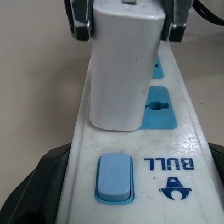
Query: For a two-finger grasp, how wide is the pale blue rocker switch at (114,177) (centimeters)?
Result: 1.2 cm
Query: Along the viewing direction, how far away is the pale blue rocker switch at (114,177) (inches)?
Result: 2.9 in
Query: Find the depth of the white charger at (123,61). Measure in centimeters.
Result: 7.0 cm
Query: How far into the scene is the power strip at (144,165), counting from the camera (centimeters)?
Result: 8.2 cm
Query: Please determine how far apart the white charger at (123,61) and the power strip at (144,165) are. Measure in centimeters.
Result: 3.8 cm
